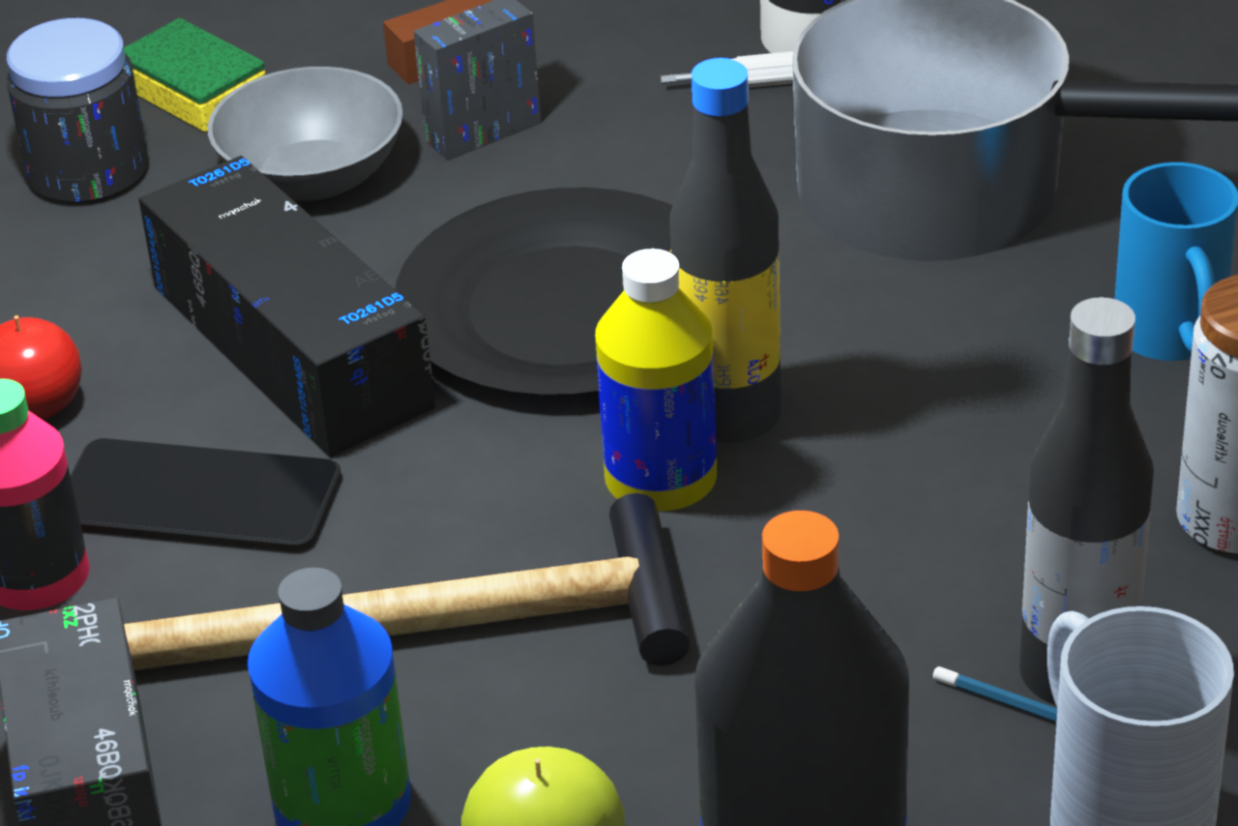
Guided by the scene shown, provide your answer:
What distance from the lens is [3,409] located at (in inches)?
60.91

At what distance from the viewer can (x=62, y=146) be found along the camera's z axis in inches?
73.90

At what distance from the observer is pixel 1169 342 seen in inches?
67.97

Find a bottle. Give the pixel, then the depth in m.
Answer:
(329, 710), 1.404 m

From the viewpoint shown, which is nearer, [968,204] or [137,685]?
[137,685]

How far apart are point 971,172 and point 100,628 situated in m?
0.610

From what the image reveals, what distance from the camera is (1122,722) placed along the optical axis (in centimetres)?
135.9

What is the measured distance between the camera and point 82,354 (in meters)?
1.788

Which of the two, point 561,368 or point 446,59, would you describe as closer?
point 561,368

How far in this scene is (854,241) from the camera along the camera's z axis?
1.833 meters

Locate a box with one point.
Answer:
(288, 305)

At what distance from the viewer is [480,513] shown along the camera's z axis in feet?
5.440

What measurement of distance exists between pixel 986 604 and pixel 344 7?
2.444 ft

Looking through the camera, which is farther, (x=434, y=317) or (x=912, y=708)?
(x=434, y=317)

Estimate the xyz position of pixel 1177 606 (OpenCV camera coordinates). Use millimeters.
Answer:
(297, 103, 1573)

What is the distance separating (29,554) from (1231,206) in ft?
2.300

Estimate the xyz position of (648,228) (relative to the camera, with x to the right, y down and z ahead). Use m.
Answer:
(0.018, -0.115, 1.841)

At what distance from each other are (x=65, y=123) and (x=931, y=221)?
0.548 meters

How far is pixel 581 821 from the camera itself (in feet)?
4.557
